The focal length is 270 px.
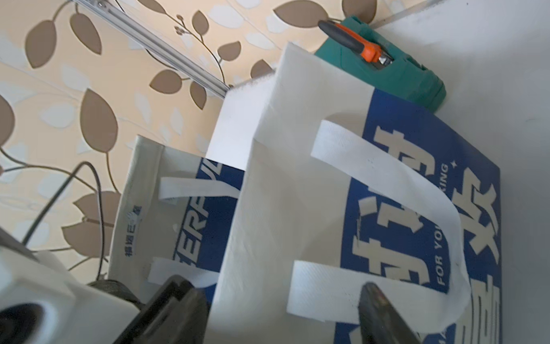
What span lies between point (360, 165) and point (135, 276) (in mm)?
269

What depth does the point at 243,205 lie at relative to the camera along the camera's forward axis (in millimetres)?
165

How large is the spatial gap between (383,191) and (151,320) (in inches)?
6.55

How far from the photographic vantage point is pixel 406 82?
345mm

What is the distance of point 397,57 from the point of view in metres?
0.384

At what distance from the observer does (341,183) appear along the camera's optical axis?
0.190 meters

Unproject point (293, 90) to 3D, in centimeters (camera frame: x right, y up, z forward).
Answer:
(1.4, 5.4, 18.6)

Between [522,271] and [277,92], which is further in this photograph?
[522,271]

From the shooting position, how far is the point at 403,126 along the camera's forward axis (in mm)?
208

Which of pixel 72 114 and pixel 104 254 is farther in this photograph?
pixel 104 254

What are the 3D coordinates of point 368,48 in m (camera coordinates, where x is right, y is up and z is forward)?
(0.142, 0.174, 0.395)

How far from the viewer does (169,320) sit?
0.085 m

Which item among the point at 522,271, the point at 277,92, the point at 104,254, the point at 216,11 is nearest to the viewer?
the point at 277,92

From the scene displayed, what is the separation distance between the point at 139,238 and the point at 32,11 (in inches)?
25.33

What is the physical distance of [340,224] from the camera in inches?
7.32

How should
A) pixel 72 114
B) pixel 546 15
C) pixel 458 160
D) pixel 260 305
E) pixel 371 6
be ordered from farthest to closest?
1. pixel 72 114
2. pixel 371 6
3. pixel 546 15
4. pixel 458 160
5. pixel 260 305

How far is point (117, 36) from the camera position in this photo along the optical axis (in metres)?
0.717

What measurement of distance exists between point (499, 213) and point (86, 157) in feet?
2.643

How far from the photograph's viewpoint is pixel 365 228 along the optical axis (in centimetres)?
19.0

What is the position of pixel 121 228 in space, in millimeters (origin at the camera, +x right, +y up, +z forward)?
(-170, -57, 307)

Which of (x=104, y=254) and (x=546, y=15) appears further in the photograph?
(x=104, y=254)

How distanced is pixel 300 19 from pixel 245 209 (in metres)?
0.501

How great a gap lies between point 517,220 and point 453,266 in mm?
130
